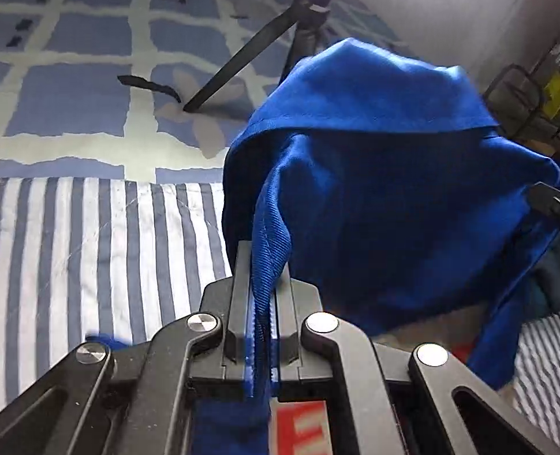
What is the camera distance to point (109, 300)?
21.8 cm

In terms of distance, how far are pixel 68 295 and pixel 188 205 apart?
0.13m

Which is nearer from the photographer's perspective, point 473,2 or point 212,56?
point 212,56

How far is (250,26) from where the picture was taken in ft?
1.81

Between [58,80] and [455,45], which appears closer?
[58,80]

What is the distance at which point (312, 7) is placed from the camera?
0.24m

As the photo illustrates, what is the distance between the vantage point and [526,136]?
171.9cm

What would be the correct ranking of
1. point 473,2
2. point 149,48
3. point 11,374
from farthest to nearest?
point 473,2
point 149,48
point 11,374

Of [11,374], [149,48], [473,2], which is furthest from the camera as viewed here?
[473,2]

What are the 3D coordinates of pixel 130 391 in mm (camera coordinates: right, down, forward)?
(-32, 38, 69)

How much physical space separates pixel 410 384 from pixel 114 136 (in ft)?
1.02

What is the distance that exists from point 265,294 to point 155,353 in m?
0.04

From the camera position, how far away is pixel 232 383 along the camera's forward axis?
0.07 meters

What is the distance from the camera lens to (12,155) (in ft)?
0.80

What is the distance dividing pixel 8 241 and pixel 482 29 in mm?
2310

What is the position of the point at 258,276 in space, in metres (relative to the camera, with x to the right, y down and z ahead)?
(-0.006, 0.015, 0.104)

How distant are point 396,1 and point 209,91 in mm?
1513

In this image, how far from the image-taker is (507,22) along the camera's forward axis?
159.0 cm

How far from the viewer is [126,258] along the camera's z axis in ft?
0.79

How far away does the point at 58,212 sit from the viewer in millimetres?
226

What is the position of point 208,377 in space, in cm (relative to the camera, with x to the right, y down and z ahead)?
(-1.5, 3.3, 7.1)

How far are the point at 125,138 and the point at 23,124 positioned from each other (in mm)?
108

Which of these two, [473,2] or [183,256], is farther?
[473,2]
